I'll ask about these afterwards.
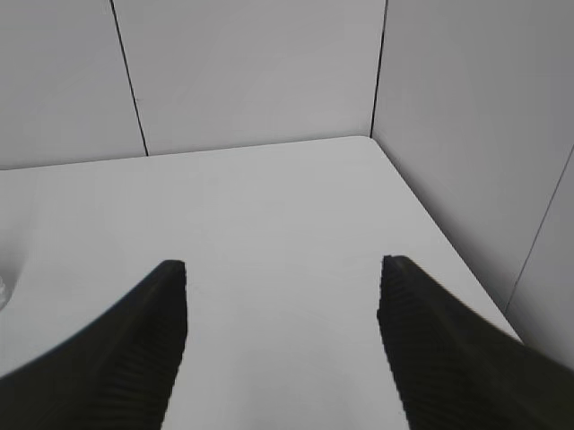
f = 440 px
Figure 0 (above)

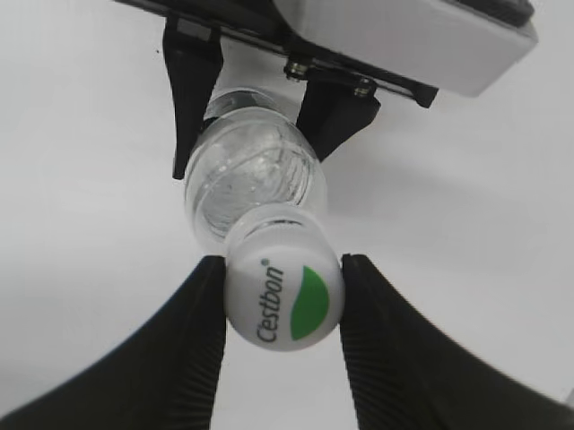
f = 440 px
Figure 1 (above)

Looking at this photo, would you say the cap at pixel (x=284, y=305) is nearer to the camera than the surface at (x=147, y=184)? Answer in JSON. {"value": true}
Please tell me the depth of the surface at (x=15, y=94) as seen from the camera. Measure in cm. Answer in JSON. {"value_cm": 24.2}
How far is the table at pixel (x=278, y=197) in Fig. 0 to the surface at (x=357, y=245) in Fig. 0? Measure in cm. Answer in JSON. {"value_cm": 14.4}
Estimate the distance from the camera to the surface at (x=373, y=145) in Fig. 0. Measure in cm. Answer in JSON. {"value_cm": 75.0}
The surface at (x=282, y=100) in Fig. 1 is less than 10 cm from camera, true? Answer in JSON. {"value": false}
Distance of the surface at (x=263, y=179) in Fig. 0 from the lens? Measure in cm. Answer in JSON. {"value_cm": 66.6}
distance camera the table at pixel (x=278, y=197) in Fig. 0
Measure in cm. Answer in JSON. {"value_cm": 63.0}
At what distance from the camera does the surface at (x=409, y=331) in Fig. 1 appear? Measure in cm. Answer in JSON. {"value_cm": 8.1}
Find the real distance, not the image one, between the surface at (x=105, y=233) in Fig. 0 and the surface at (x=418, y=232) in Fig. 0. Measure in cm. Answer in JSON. {"value_cm": 40.1}
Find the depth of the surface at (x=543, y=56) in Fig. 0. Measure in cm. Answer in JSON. {"value_cm": 39.0}
